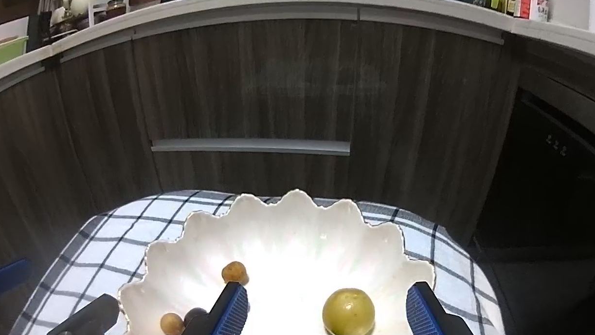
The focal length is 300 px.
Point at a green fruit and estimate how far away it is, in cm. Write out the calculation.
Position in the image: (348, 310)
Opposite edges: (322, 313), (374, 313)
Size in pixels = 374 - 322 = 52 px
Actual size: about 4.6 cm
Distance = focal length * actual size / size in pixels = 300 * 4.6 / 52 = 26.5 cm
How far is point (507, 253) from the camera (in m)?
0.652
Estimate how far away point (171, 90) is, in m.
0.680
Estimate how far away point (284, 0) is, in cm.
53.2
